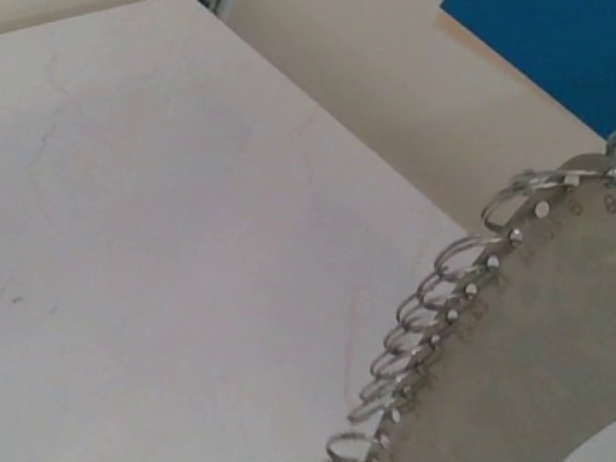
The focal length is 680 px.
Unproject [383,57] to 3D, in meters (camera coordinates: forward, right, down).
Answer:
(0.742, 0.077, -0.180)

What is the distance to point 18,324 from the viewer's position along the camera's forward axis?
0.398m

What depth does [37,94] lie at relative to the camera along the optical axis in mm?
541

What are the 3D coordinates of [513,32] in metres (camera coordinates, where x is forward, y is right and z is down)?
(0.668, 0.188, -0.183)

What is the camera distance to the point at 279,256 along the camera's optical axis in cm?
54.7

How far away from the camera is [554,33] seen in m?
0.650

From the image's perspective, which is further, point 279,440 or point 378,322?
point 378,322

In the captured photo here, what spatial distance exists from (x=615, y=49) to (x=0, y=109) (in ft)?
1.697

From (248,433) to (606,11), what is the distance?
1.551ft

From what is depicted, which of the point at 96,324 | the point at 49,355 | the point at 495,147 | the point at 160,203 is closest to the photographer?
the point at 49,355

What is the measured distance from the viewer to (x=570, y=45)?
2.124 ft

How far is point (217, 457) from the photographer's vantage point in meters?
0.402

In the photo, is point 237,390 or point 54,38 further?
point 54,38

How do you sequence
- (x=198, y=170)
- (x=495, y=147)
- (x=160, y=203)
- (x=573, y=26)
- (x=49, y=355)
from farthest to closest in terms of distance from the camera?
1. (x=495, y=147)
2. (x=573, y=26)
3. (x=198, y=170)
4. (x=160, y=203)
5. (x=49, y=355)

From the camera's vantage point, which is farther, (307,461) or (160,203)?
(160,203)

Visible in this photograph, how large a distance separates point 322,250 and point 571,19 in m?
0.303

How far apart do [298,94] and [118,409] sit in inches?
16.64

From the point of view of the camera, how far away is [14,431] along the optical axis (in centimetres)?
35.3

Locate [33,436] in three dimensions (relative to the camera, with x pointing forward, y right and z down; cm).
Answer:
(35.7, -15.2, 11.4)

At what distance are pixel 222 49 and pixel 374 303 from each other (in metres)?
0.322

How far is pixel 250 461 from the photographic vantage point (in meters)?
0.410

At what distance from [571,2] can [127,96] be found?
0.396 m

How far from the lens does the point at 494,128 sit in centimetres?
70.9
